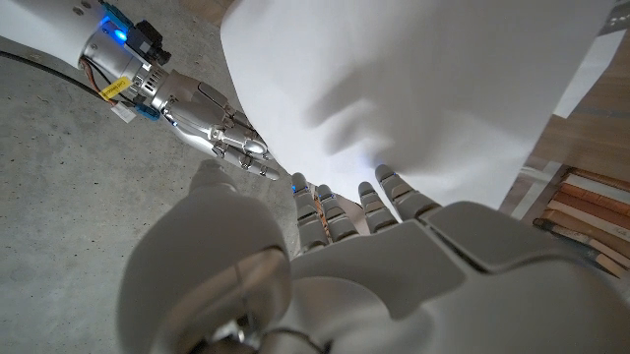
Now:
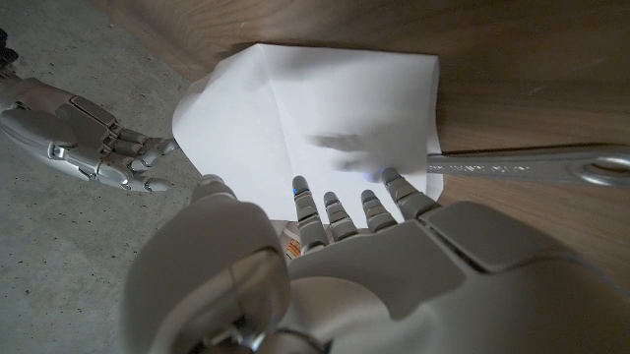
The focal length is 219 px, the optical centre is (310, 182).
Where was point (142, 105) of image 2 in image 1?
[198, 73]
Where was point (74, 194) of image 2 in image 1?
[166, 166]
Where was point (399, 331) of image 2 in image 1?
moved
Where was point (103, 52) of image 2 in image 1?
[156, 25]
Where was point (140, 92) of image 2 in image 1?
[194, 60]
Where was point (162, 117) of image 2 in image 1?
[217, 82]
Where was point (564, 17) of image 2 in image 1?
out of view
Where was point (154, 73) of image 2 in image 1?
[201, 36]
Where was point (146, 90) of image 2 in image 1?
[198, 57]
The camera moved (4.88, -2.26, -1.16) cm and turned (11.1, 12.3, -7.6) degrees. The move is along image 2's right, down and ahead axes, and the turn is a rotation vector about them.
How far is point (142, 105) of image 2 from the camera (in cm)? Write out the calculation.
In image 1: (198, 73)
Lens distortion: small, but non-square pixels can throw off triangulation
Estimated depth ≈ 64.2 cm
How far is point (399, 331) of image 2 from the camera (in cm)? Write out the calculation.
In image 1: it moved, so can't triangulate
Estimated depth ≈ 5.3 cm
